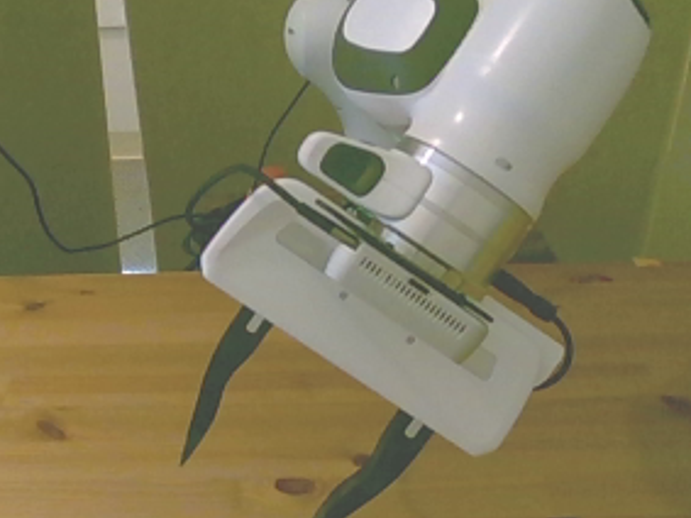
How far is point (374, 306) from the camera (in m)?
0.530
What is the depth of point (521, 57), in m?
0.484
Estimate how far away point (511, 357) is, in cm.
53.1
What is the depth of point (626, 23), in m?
0.483
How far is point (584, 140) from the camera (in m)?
0.501
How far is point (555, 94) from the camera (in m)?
0.482
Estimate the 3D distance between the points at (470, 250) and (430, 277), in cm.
2.6
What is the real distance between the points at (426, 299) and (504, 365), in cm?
5.7
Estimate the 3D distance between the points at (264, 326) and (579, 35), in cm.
22.0
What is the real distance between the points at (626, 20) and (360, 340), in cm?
21.0
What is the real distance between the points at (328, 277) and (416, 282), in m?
0.048
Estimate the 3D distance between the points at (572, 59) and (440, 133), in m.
0.072
